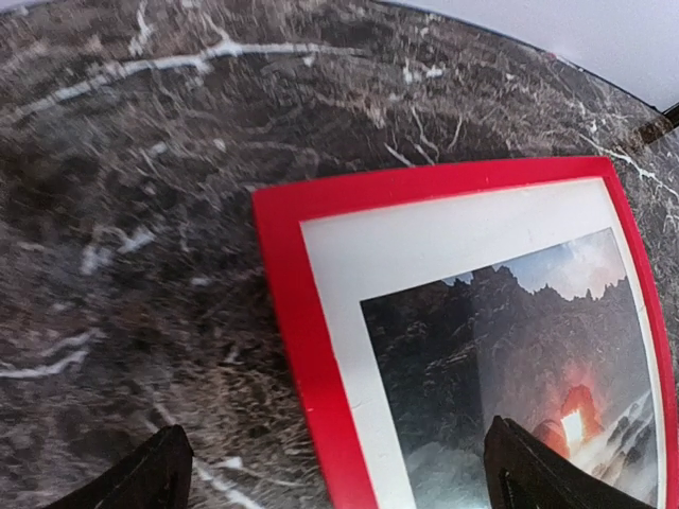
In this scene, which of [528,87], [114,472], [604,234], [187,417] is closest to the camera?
[114,472]

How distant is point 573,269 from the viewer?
231 mm

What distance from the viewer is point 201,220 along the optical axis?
18.5 centimetres

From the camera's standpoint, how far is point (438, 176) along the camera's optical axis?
0.711ft

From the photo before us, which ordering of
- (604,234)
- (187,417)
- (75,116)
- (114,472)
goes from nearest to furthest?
1. (114,472)
2. (187,417)
3. (75,116)
4. (604,234)

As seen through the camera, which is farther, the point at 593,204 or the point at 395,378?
the point at 593,204

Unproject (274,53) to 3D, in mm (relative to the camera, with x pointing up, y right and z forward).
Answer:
(144, -40, 229)

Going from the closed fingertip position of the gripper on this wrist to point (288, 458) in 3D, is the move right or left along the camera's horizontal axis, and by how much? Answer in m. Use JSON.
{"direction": "left", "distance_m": 0.024}

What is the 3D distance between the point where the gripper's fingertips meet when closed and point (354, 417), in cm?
7.5

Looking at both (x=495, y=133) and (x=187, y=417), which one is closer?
(x=187, y=417)

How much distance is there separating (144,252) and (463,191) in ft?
0.627

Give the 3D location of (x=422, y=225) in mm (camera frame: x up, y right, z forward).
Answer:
(18, 53, 205)

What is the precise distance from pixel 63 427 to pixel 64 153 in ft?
0.514

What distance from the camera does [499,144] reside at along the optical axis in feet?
0.850

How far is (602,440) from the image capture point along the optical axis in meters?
0.200

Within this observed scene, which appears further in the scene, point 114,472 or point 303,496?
point 303,496

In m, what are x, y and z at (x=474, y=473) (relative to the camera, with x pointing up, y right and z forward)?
(-0.124, 0.082, 0.171)

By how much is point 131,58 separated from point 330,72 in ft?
0.470

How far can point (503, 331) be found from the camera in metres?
0.200

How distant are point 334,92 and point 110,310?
0.193 m

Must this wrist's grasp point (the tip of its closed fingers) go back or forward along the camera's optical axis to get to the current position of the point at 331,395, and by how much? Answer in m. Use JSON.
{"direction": "forward", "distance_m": 0.071}

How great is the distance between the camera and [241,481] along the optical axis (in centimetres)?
15.4

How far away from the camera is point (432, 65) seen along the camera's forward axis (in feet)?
0.873

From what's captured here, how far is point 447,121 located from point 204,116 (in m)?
0.172

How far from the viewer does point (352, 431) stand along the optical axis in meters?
0.161

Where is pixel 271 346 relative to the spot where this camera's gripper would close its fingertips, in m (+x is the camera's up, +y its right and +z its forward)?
(0.009, -0.032, 0.085)

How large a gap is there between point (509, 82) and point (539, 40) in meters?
0.150
